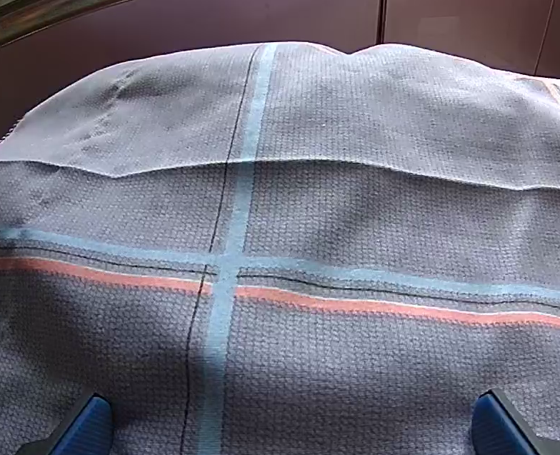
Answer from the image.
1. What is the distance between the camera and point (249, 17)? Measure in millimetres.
405
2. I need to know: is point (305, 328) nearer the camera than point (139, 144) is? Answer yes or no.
yes
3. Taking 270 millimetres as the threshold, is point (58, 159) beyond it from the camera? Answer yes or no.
no
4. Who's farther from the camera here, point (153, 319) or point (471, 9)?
point (471, 9)
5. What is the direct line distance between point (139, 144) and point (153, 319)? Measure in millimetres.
88
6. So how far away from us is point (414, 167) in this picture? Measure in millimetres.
158
